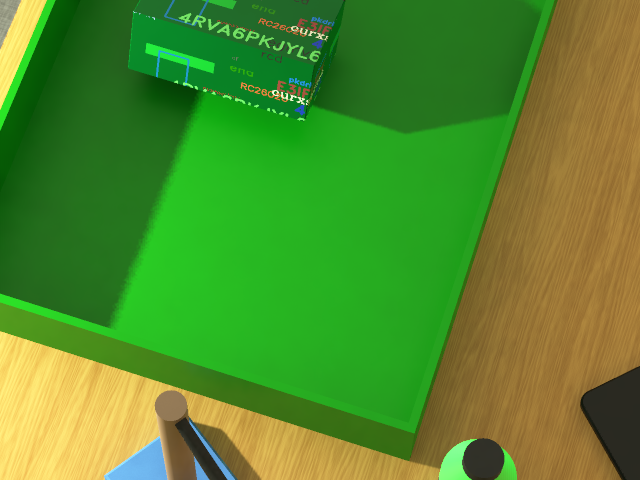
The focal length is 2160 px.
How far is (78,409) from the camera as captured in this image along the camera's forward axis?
1.735 metres

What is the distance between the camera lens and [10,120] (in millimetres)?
1766

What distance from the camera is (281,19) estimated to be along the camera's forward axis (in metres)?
1.781

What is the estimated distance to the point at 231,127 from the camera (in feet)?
5.998

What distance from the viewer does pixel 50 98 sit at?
183.6 cm

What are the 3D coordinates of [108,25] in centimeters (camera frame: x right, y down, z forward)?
(-18.3, -18.5, 186.3)

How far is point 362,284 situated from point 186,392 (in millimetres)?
170

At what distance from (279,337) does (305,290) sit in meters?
0.046

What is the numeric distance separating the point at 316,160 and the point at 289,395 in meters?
0.241

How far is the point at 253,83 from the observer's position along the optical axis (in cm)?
177.9

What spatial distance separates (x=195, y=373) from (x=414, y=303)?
0.199m

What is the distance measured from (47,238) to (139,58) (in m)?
0.168

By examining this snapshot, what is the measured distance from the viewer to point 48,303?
1765mm

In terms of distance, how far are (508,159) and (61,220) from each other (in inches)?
14.92

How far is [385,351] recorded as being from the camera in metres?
1.754

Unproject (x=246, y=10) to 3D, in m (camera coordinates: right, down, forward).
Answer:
(-0.061, -0.190, 1.783)

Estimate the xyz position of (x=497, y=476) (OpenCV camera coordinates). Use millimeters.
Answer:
(129, 172, 1571)

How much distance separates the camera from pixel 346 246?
1.789 metres
